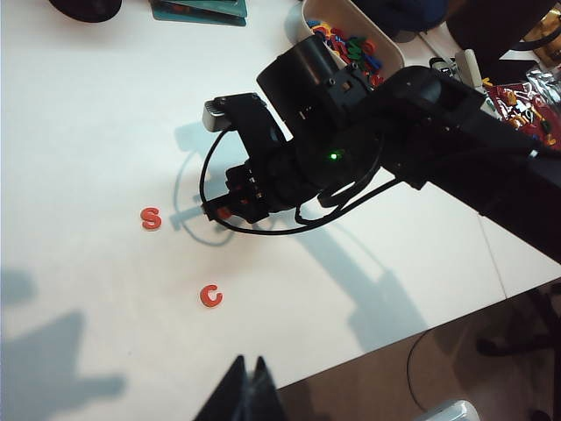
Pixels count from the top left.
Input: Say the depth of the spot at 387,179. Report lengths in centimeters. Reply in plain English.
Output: The depth at the spot at 387,179 is 61.1 centimetres.
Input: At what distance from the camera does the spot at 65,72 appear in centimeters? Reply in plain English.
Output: Along the camera's viewing axis, the spot at 65,72 is 44.4 centimetres out.
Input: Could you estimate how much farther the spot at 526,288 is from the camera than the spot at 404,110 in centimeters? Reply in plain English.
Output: Relative to the spot at 404,110, the spot at 526,288 is further back by 41.9 centimetres.
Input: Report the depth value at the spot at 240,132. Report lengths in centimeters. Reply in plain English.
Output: Measured from the camera, the spot at 240,132 is 37.3 centimetres away.
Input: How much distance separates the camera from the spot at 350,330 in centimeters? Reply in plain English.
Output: The z-distance from the camera to the spot at 350,330 is 50.8 centimetres.
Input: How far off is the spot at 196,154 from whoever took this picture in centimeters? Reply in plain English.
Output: From the lens, the spot at 196,154 is about 48.4 centimetres away.
